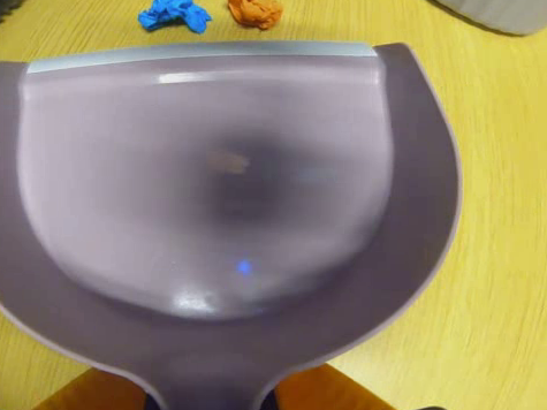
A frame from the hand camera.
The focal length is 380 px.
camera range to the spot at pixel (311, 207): 17 centimetres.
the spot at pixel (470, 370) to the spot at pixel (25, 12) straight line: 45 centimetres.
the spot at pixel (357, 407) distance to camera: 9 centimetres.
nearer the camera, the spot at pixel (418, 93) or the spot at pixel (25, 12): The spot at pixel (418, 93).
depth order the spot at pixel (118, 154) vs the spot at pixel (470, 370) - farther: The spot at pixel (470, 370).
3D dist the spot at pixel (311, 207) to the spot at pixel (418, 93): 8 centimetres.
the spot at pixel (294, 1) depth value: 24 centimetres.
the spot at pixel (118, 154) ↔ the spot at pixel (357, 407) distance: 15 centimetres.
